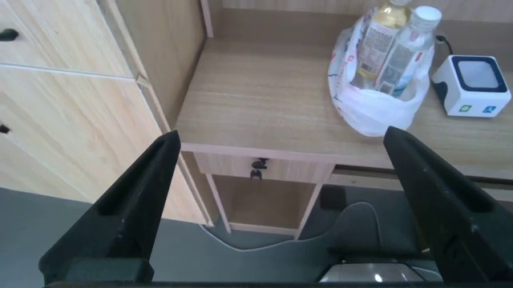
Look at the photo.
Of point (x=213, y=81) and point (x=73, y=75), point (x=73, y=75) is higher.
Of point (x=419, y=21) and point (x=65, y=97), point (x=419, y=21) is higher.
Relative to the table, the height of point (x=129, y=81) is 10 centimeters.
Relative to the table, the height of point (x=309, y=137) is 0 centimeters.
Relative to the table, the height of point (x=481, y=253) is 33 centimeters.
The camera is 41 centimeters above the table.
